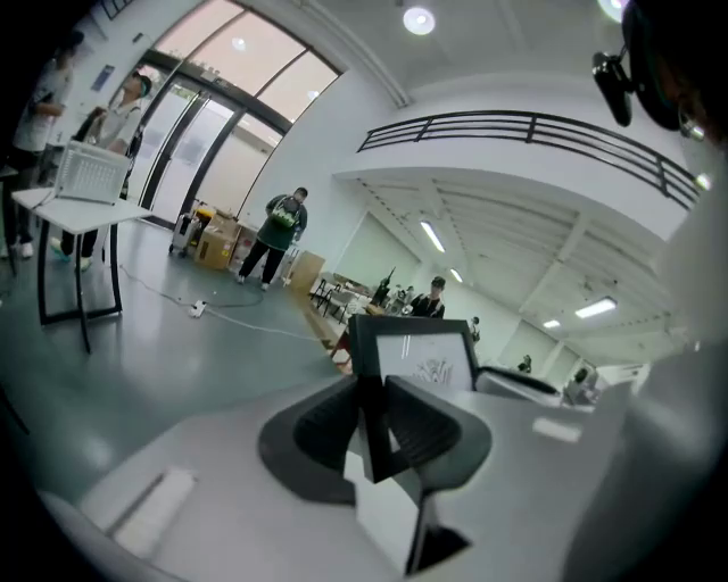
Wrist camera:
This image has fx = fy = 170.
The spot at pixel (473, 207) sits 2.1 m from the camera.
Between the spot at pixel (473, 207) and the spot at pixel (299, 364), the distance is 2.9 m.
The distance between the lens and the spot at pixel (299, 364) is 1.4 m.
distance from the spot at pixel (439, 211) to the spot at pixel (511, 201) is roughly 1.2 m
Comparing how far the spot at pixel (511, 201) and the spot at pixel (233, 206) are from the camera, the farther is the spot at pixel (233, 206).
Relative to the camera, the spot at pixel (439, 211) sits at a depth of 2.6 m.
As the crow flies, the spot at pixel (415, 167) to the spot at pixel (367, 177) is 1.1 m.
